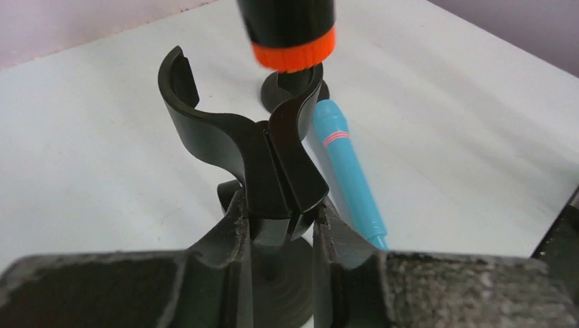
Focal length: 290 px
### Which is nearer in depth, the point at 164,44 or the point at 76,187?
The point at 76,187.

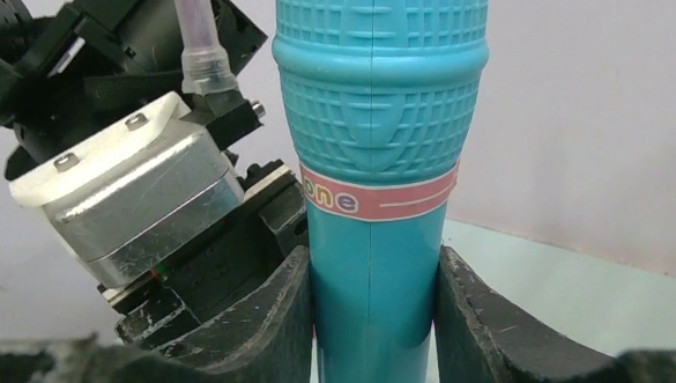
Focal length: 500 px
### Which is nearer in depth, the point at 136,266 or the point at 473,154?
The point at 136,266.

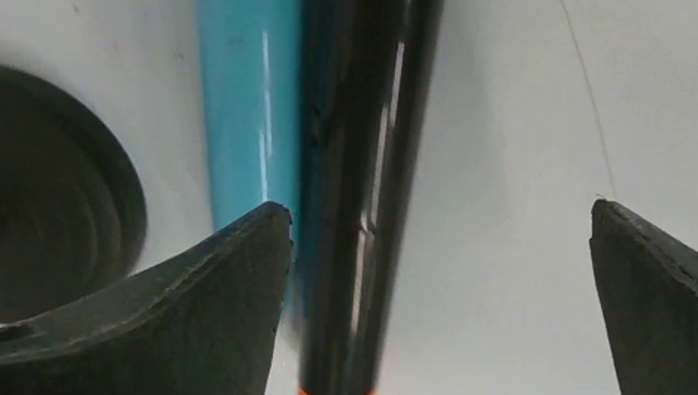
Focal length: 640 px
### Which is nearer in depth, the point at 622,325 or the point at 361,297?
The point at 622,325.

